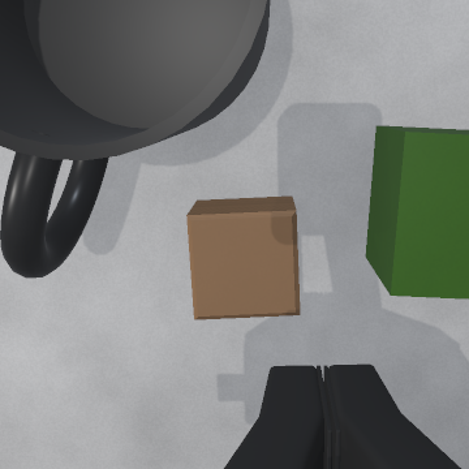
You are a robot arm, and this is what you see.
teleop check: sideways distance from claw to the mug?
Left 7.3 centimeters
Given the wrist camera frame, should the end effector be moved up or down to point directly at the block at (244,258)?
Up
Compute the depth of the mug in camera coordinates.
Roughly 20.4 centimeters
how far left or right do the fingers have to go to be in line with the block at (244,258)
Left 1.8 centimeters
